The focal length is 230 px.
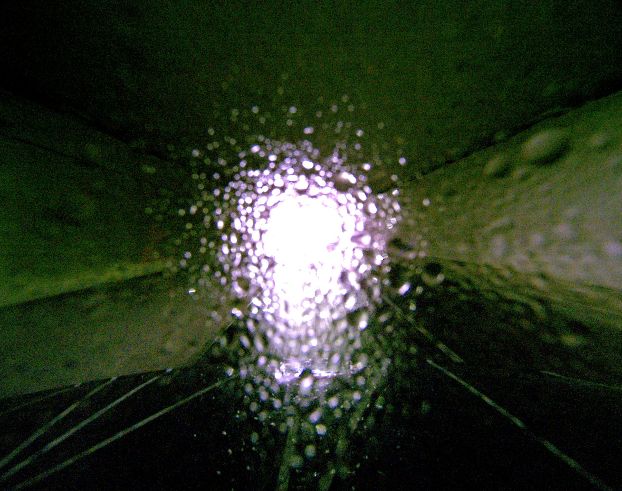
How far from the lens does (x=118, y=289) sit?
716 cm

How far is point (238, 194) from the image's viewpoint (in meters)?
22.0

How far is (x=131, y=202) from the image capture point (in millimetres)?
8349

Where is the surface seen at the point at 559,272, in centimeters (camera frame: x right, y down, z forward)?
(750, 81, 712)

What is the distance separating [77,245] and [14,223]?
1.47 meters

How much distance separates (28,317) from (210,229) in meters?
10.6

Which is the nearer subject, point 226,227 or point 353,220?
point 226,227

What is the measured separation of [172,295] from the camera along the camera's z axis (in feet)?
21.5

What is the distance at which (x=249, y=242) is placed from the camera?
24.6m

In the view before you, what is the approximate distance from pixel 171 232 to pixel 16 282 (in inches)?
231

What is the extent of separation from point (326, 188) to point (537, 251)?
18.0 metres

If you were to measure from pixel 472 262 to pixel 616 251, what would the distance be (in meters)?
5.17

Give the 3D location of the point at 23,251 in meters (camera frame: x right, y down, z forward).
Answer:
(-6.46, 0.14, 5.22)

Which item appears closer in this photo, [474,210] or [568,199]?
[568,199]

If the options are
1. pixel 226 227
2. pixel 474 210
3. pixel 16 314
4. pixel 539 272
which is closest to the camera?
pixel 16 314

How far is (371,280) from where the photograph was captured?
9.05 m

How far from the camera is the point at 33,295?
5.41 m

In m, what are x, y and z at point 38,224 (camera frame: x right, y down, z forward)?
(-6.47, -0.51, 5.49)

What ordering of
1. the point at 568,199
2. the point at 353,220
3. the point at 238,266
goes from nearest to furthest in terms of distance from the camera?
the point at 568,199
the point at 238,266
the point at 353,220

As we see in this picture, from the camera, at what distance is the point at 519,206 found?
8.44 meters

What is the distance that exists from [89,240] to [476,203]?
14.6 meters

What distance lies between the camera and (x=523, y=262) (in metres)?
8.32
